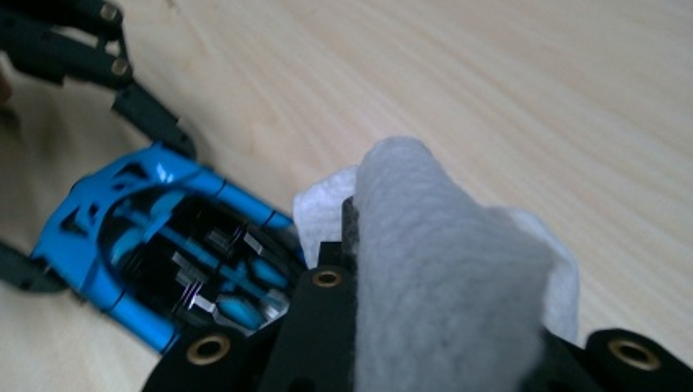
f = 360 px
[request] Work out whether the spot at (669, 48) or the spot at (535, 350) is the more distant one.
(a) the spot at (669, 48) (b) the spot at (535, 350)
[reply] a
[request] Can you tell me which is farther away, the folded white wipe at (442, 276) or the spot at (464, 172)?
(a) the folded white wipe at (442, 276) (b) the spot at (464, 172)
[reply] b
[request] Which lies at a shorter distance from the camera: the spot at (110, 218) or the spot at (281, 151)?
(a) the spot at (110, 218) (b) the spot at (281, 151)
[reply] a
